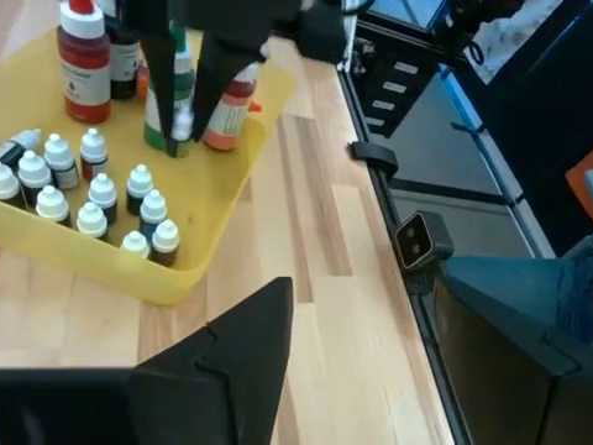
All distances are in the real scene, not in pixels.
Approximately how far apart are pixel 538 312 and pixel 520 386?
0.74 meters

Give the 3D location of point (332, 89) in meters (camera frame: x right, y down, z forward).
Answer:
(0.051, -0.181, 0.546)

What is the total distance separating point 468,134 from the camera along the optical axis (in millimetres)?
2374

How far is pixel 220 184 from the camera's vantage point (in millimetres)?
380

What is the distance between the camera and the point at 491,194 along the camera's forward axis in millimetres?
2067

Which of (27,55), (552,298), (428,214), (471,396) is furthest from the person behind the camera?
(552,298)

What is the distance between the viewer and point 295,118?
48.0 centimetres

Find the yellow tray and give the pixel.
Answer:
(199,267)

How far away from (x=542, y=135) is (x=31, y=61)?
2.18m

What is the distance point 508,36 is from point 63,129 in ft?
8.07

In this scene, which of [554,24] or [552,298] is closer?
[552,298]

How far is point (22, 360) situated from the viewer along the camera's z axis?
0.818 feet

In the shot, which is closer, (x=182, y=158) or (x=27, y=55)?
(x=27, y=55)

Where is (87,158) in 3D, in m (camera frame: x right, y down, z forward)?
(-0.156, -0.048, 0.313)

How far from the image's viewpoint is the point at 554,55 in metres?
1.88

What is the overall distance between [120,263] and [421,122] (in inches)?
88.16

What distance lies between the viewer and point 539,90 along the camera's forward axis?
195.6 centimetres

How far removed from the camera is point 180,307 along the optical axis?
300 mm

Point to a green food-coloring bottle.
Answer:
(177, 92)
